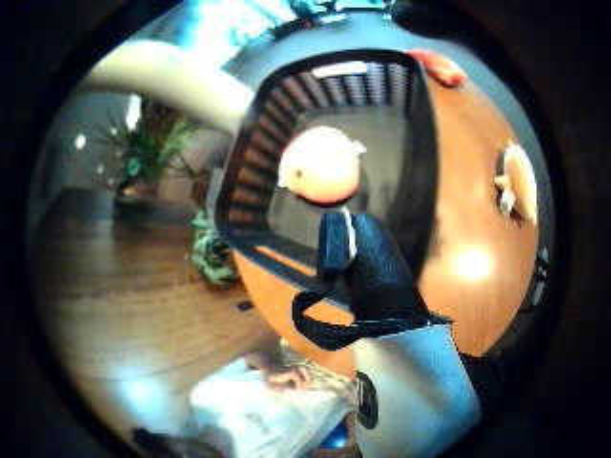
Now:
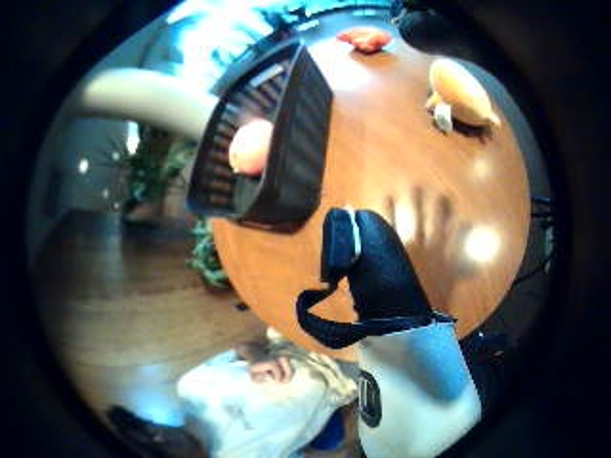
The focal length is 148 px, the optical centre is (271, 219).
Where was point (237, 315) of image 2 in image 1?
[239, 317]
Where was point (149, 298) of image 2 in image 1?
[146, 295]
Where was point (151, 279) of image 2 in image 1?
[146, 272]
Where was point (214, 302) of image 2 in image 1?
[214, 301]
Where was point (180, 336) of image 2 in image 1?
[182, 340]
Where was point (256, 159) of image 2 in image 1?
[329, 189]
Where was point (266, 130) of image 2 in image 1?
[345, 154]
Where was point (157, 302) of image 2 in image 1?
[154, 300]
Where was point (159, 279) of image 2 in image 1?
[155, 272]
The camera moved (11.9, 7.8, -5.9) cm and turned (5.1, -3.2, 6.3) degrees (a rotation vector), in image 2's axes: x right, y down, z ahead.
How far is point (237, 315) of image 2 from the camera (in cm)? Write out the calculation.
Match in image 1: (239, 317)
Lens distortion: too large to triangulate
Depth by eye ≈ 77.7 cm
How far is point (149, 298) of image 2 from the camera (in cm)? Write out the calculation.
Match in image 1: (146, 295)
Lens distortion: too large to triangulate
Depth by eye ≈ 66.6 cm
